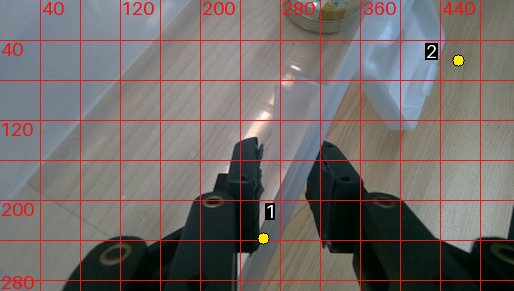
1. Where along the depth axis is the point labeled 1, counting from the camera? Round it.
8 cm
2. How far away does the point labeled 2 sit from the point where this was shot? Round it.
21 cm
